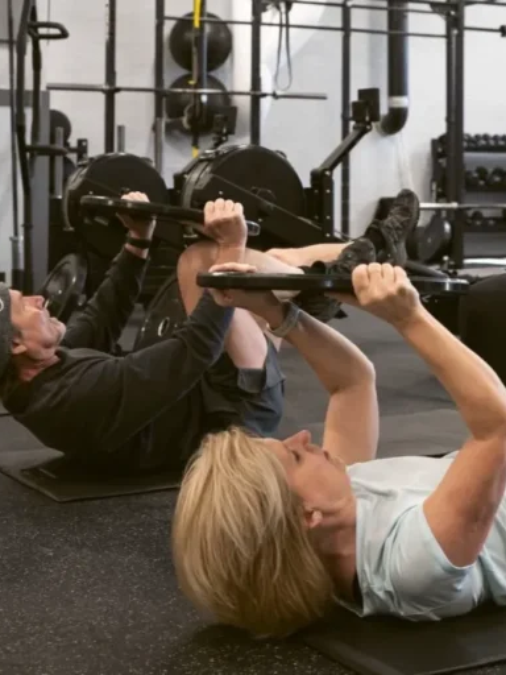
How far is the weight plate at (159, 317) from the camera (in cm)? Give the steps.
Edges: (178, 283), (133, 350)
Actual size ≈ 23.2 cm
Apparent size = sqrt((178 - 133)^2 + (350 - 283)^2) = 81 px
Focal length ≈ 1190 px
Depth = focal length * actual size / apparent size = 1190 * 23.2 / 81 = 340.8 cm
